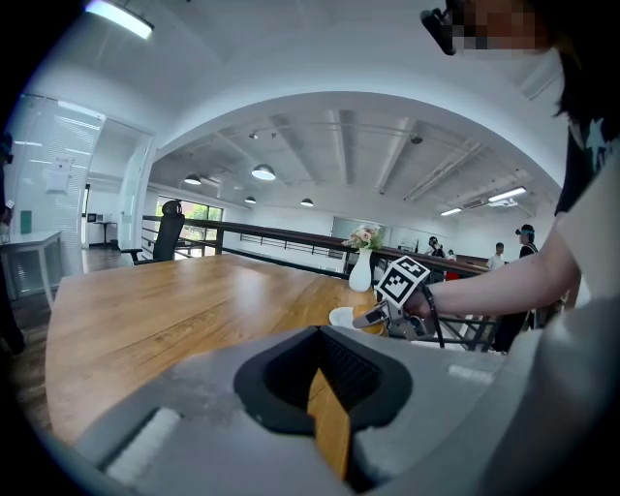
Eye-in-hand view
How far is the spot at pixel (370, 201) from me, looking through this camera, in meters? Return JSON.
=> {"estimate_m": 5.689}
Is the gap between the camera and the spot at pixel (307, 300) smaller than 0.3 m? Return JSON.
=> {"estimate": false}
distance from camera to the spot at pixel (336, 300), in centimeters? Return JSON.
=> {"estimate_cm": 53.8}
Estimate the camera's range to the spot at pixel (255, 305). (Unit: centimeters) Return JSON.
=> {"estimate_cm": 40.7}
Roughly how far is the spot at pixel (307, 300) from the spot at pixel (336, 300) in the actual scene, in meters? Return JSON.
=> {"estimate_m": 0.117}
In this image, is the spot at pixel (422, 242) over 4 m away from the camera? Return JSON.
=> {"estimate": true}
